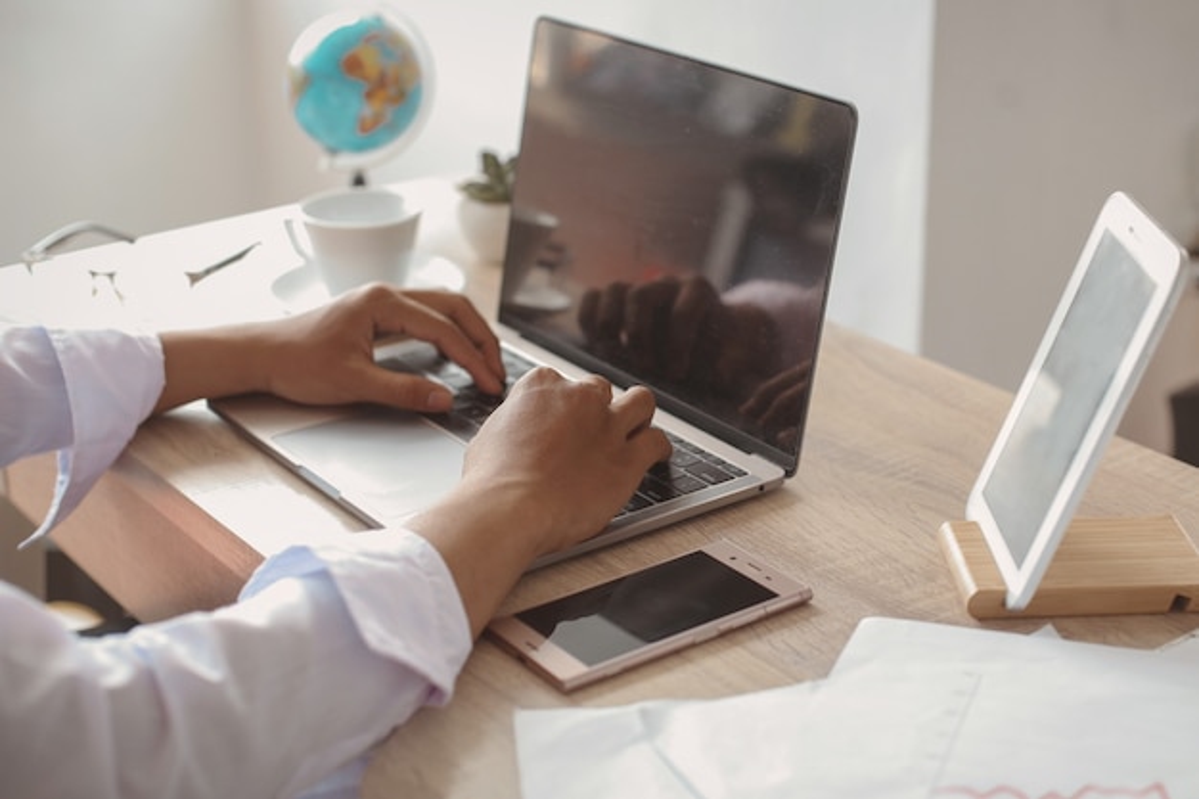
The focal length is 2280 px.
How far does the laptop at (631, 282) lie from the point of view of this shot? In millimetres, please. 1257 millimetres
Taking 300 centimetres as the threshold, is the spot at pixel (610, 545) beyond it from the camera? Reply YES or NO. NO
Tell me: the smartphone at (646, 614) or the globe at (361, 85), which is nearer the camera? the smartphone
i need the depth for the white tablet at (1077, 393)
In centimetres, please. 103.1 centimetres
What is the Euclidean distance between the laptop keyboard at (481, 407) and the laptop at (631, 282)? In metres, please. 0.108 metres
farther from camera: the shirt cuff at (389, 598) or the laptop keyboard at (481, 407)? the laptop keyboard
